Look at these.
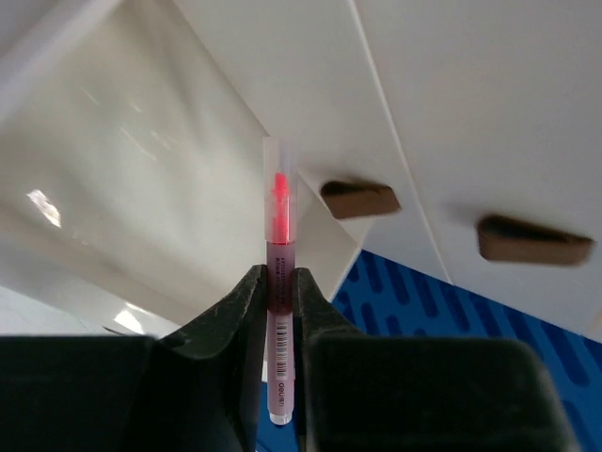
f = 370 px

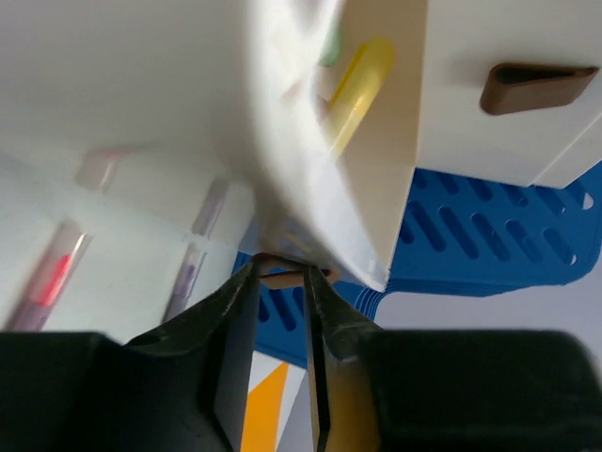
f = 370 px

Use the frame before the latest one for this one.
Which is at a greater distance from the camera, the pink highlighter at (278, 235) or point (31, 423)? the pink highlighter at (278, 235)
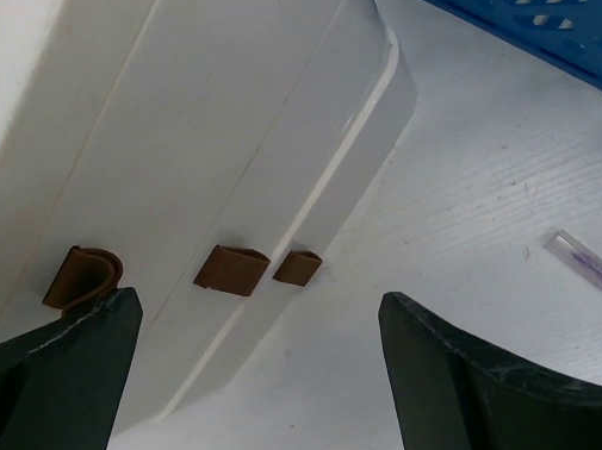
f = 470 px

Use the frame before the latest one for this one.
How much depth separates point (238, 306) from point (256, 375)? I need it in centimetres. 40.8 centimetres
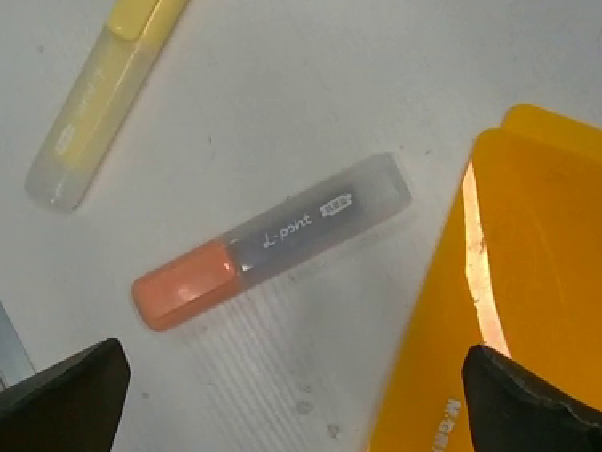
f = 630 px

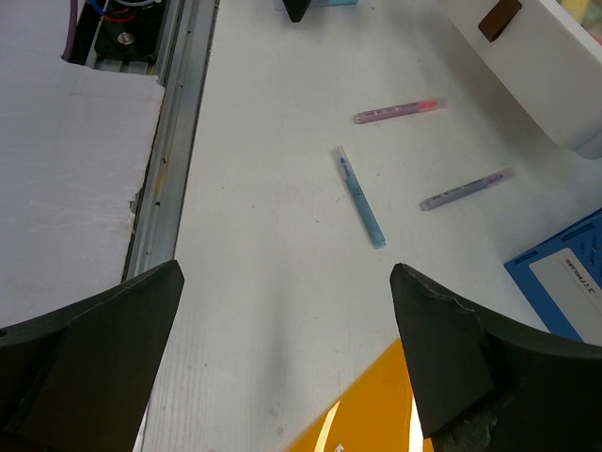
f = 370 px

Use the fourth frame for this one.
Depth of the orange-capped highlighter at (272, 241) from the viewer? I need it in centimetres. 25.5 centimetres
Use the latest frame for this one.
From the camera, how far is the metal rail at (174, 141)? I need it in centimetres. 40.9 centimetres
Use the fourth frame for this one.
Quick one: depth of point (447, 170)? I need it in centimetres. 24.8 centimetres
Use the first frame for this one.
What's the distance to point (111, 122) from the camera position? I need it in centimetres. 20.6 centimetres
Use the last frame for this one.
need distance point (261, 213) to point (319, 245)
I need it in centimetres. 6.7 centimetres
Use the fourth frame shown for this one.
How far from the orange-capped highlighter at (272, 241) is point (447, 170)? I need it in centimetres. 7.5 centimetres
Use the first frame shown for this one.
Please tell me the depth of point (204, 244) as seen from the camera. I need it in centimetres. 28.4 centimetres
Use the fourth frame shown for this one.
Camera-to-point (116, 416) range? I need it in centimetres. 14.2 centimetres
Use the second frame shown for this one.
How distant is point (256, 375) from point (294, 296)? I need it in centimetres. 22.1 centimetres
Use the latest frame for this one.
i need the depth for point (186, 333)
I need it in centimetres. 32.0 centimetres
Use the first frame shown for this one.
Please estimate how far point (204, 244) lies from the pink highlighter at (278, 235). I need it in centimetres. 16.2 centimetres
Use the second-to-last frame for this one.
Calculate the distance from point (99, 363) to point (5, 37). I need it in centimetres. 20.6 centimetres
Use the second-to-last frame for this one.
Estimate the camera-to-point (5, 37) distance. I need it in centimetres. 28.2 centimetres
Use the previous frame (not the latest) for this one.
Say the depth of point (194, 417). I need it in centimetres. 25.9 centimetres
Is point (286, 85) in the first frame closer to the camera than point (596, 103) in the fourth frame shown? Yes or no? yes
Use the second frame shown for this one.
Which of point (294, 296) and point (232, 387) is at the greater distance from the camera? point (294, 296)
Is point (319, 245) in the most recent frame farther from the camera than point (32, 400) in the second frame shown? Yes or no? yes
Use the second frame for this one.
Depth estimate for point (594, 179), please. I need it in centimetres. 30.3 centimetres
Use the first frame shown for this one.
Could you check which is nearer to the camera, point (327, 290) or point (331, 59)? point (331, 59)
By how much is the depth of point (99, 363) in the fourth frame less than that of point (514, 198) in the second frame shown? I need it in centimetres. 18.8 centimetres
